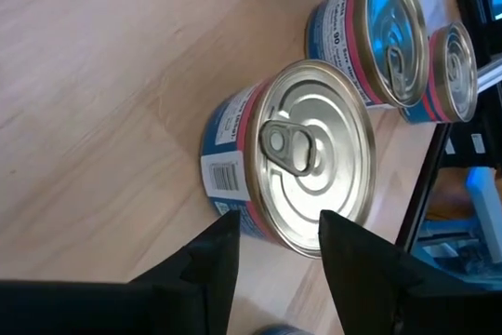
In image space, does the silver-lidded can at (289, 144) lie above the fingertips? Yes.
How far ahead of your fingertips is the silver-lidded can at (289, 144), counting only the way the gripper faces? 13 mm ahead.
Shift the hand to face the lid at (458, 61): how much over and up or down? Shift 172 mm right and 56 mm up.
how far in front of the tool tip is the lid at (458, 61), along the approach 174 mm from the fingertips.
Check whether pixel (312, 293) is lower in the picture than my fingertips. Yes.
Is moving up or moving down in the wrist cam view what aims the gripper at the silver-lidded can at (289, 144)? In the picture, up.
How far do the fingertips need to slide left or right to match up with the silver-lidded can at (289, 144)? Should be 7 mm right.
